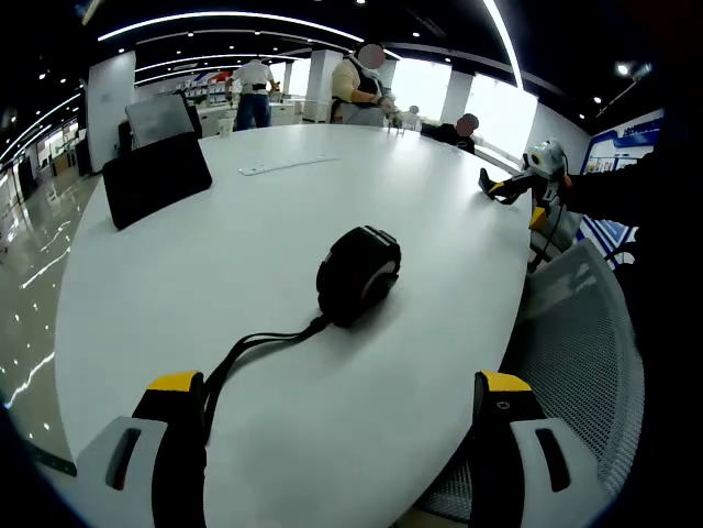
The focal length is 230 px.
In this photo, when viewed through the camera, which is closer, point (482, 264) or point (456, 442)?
point (456, 442)

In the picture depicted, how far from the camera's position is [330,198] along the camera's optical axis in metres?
0.437

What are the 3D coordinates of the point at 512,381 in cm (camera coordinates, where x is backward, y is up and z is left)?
(-8.1, -5.5, -8.1)

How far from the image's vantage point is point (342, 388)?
18.0cm

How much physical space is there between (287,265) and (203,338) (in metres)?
0.136

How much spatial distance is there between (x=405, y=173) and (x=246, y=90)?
8.229 ft

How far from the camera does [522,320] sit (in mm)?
308

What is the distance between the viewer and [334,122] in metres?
1.377

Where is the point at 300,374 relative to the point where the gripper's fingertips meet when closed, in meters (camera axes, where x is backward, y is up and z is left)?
(-0.069, -0.035, 0.044)

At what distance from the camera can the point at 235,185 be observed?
433mm

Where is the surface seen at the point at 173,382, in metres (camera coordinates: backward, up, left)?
(-0.075, -0.053, 0.081)

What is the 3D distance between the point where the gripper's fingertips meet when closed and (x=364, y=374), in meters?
0.087

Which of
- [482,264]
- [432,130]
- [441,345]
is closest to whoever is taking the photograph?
[441,345]

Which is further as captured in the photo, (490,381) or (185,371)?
(185,371)

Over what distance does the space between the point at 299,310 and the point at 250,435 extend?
135 mm

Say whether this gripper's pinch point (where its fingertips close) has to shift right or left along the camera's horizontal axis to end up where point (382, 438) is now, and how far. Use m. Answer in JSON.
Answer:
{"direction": "right", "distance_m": 0.026}

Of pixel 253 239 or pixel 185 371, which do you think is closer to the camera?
pixel 185 371

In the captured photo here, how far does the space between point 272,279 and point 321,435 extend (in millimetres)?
177

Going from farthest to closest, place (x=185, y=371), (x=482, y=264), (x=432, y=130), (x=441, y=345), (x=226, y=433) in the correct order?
(x=432, y=130), (x=482, y=264), (x=441, y=345), (x=185, y=371), (x=226, y=433)

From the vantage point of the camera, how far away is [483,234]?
44.9 centimetres

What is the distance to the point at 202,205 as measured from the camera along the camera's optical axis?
36.2 centimetres

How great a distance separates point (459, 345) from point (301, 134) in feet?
3.268

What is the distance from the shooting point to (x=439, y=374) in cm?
20.2

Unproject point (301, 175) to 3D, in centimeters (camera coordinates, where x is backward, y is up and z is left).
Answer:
(-51.1, 21.6, 10.7)

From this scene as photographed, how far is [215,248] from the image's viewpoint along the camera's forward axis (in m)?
0.284

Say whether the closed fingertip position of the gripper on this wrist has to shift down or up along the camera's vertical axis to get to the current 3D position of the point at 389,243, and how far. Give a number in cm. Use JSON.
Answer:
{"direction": "up", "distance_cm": 7.9}

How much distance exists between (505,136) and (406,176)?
5.059 meters
